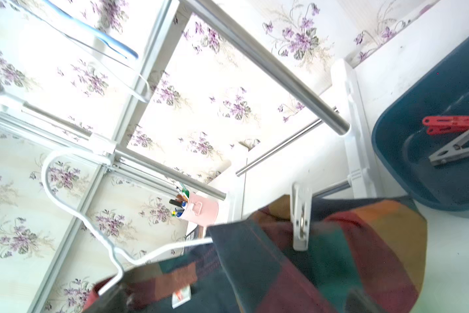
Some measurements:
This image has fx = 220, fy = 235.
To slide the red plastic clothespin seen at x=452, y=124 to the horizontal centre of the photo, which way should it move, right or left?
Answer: left
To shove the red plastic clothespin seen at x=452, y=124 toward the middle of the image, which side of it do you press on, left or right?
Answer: right
